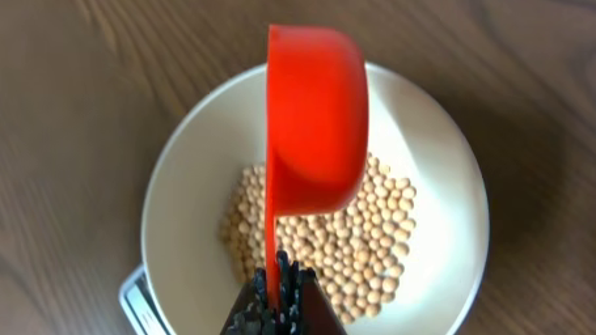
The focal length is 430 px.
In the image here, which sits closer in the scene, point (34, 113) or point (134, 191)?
point (134, 191)

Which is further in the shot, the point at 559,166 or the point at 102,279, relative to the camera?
the point at 102,279

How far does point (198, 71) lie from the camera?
1.207 ft

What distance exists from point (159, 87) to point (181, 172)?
165 mm

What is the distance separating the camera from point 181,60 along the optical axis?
376 mm

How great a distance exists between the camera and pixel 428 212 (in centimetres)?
23.7

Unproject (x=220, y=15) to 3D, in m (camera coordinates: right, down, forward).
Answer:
(-0.071, -0.139, 0.379)

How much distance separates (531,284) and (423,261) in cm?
8.1

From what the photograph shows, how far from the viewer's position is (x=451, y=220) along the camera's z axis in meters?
0.21

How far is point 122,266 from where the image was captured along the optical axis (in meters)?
0.33

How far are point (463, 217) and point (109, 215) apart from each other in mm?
279

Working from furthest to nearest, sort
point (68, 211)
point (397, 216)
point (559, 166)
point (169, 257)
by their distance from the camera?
point (68, 211), point (559, 166), point (397, 216), point (169, 257)

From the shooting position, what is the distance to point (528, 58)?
30.3 cm

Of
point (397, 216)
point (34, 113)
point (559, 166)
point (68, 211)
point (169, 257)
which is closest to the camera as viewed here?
point (169, 257)

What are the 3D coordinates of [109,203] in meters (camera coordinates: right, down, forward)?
(-0.161, 0.031, 0.351)

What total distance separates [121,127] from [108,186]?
2.14 inches

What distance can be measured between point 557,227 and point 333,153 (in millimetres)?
227

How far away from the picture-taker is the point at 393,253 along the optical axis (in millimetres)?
246

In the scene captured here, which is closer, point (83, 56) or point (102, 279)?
point (102, 279)

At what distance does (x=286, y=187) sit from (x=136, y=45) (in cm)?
34.9

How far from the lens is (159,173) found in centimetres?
22.7

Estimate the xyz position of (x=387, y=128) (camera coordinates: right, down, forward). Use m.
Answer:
(0.049, -0.022, 0.240)

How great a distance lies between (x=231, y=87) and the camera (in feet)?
0.77
